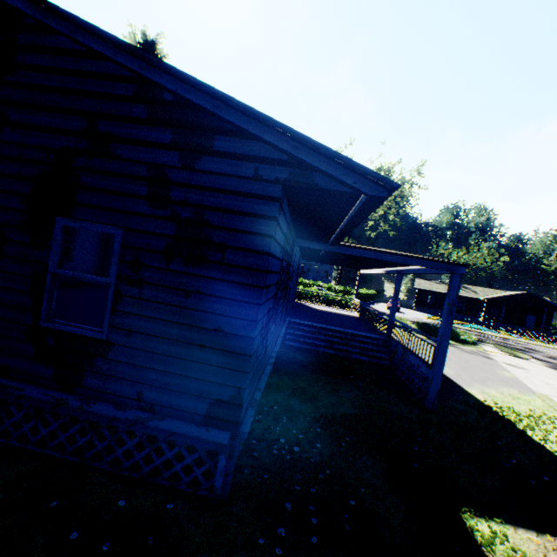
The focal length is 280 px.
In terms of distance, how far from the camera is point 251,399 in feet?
15.5

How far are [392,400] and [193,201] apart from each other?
8.11 m

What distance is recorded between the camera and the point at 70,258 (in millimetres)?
12703

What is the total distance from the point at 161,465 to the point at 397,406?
6626 mm

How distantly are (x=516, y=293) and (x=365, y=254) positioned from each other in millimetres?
48818

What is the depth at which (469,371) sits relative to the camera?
13852 millimetres

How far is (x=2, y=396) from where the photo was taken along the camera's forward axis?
4.23 meters

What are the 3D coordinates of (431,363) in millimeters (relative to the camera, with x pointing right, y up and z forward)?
(4816, -2676, 8781)

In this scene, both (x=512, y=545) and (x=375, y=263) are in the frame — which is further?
(x=375, y=263)

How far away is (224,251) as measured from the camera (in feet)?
12.3

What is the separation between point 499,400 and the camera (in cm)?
1020

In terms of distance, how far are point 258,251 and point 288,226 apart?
2.12 metres

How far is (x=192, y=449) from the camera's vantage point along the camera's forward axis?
4730mm

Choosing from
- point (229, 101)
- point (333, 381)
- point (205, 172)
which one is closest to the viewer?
point (229, 101)

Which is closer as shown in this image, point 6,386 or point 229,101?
point 229,101

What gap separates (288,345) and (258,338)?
879 centimetres

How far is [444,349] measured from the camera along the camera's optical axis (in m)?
8.25

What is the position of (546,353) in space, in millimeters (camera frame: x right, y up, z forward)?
(24414, -6868, 25406)

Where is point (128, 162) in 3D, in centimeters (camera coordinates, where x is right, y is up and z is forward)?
(-209, 161, 387)

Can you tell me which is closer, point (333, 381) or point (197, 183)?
point (197, 183)

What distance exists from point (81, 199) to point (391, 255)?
24.8 feet

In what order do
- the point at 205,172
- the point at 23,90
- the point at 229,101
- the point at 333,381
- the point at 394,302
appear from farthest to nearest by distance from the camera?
the point at 394,302
the point at 333,381
the point at 23,90
the point at 205,172
the point at 229,101

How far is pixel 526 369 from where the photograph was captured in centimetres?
1650
